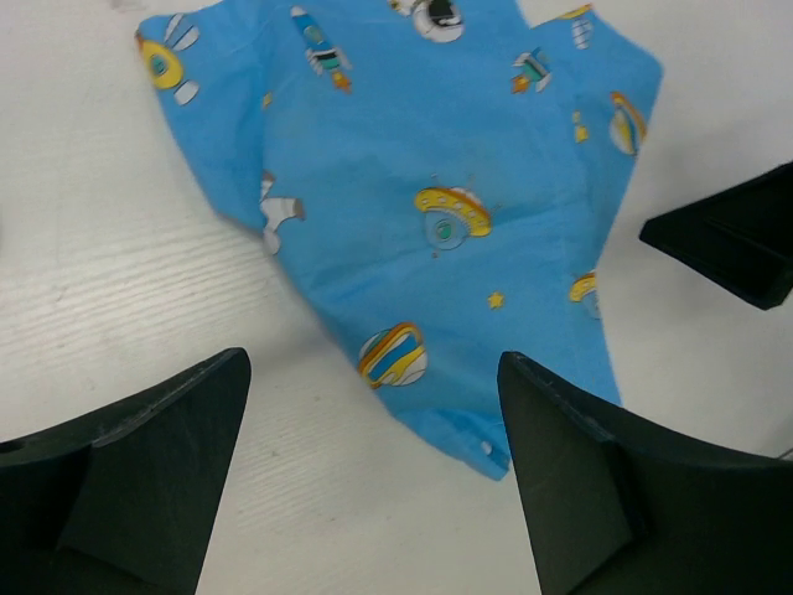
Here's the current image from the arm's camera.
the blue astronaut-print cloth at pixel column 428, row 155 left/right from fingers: 28 mm right
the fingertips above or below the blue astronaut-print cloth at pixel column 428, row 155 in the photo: below
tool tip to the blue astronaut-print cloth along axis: 192 mm
